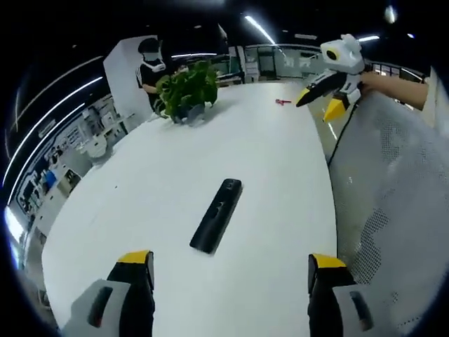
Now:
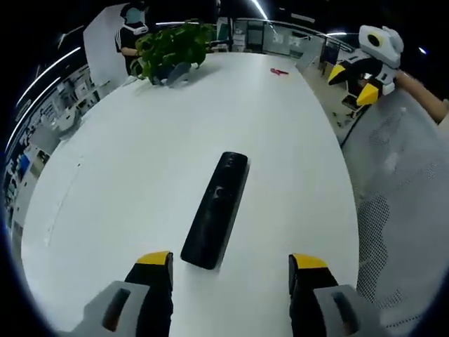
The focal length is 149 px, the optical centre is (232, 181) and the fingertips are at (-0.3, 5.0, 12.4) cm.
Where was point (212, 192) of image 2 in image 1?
[215, 205]
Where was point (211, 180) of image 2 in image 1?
[215, 197]
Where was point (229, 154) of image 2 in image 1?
[229, 180]
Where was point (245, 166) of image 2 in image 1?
[239, 188]
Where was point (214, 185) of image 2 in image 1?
[216, 201]
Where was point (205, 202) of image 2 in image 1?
[210, 212]
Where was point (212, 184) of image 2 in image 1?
[215, 200]
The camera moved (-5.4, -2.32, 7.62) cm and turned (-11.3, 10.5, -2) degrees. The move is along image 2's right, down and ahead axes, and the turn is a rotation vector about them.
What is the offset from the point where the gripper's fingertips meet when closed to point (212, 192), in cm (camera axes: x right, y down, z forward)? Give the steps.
In image 1: (215, 205)
Lens distortion: small
Corrected for the turn = (215, 205) rotated by (11.3, -10.5, 2) degrees = (186, 175)
Shift in x = 186 − 212 = -26 px
Pixels from centre = 186 − 232 = -46 px
Depth = (focal length × move right − pixels from centre × move ahead) ÷ shift = (149 × (-5.4) − (-46) × 7.62) ÷ (-26) = (-804.6 − (-350.52)) ÷ (-26) = -454.08 ÷ (-26) = 17.5 cm
Right of the camera = (x − centre x) × depth ÷ focal length = (212 − 232) × 17.5 ÷ 149 = -2.3 cm
Down from the camera = (y − centre y) × depth ÷ focal length = (192 − 181) × 17.5 ÷ 149 = 1.3 cm
Offset = (right, down, depth) − fingertips = (-2.3, 1.3, 17.5) − (-0.3, 5.0, 12.4) = (-2.0, -3.7, 5.1) cm
Between the fingers? no
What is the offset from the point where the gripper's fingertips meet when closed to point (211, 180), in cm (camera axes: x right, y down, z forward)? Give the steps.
In image 1: (215, 197)
Lens distortion: small
Corrected for the turn = (215, 197) rotated by (11.3, -10.5, 2) degrees = (186, 166)
Shift in x = 186 − 211 = -25 px
Pixels from centre = 186 − 232 = -46 px
Depth = (focal length × move right − pixels from centre × move ahead) ÷ shift = (149 × (-5.4) − (-46) × 7.62) ÷ (-25) = (-804.6 − (-350.52)) ÷ (-25) = -454.08 ÷ (-25) = 18.2 cm
Right of the camera = (x − centre x) × depth ÷ focal length = (211 − 232) × 18.2 ÷ 149 = -2.6 cm
Down from the camera = (y − centre y) × depth ÷ focal length = (180 − 181) × 18.2 ÷ 149 = -0.1 cm
Offset = (right, down, depth) − fingertips = (-2.6, -0.1, 18.2) − (-0.3, 5.0, 12.4) = (-2.3, -5.1, 5.8) cm
Between the fingers? no
